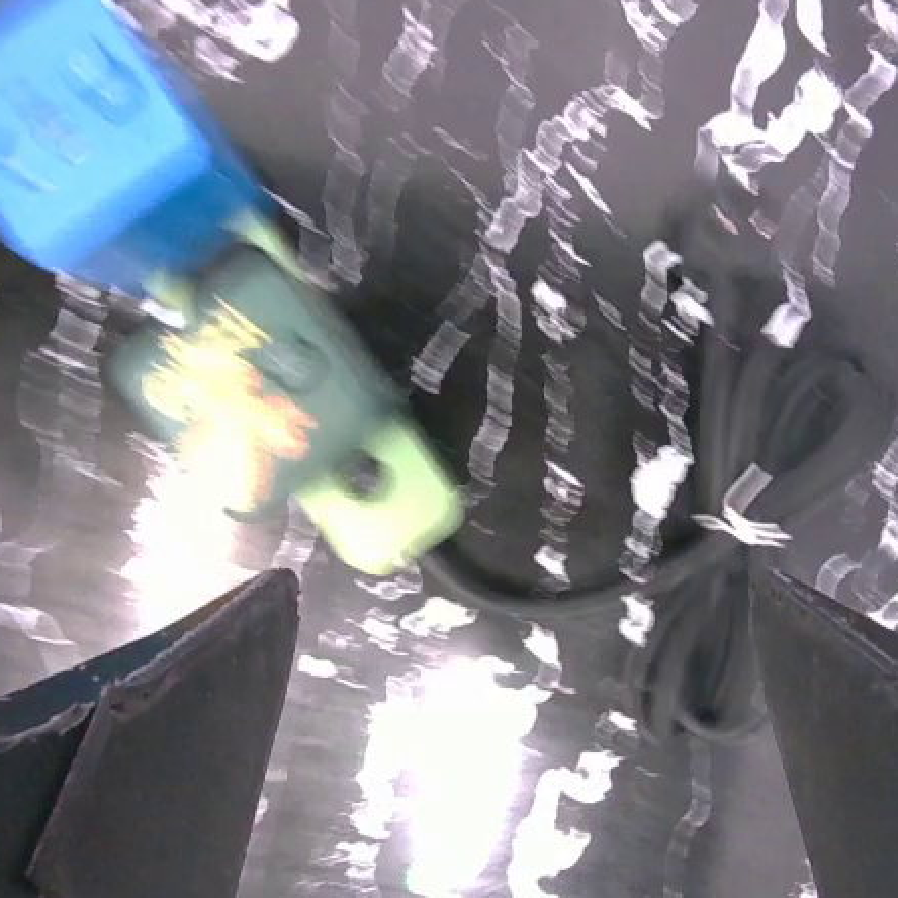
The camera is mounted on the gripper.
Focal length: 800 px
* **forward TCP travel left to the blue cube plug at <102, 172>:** 12 centimeters.
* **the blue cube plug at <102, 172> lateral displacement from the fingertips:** Left 11 centimeters.
